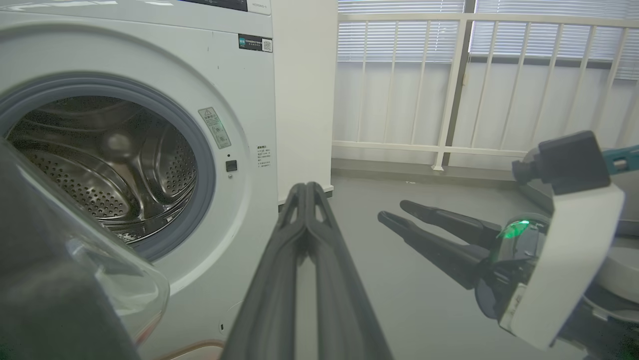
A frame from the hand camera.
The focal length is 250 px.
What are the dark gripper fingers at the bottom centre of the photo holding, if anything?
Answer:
Nothing, they look empty.
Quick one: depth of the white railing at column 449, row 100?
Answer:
5.4 feet or so.
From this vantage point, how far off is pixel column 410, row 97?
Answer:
Pixel column 410, row 97 sits about 5.6 feet away.
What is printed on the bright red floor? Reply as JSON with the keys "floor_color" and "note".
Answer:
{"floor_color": "grey", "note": "The floor is not bright red; it is plain grey, with no print visible on it."}
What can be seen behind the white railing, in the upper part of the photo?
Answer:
Windows with horizontal blinds.
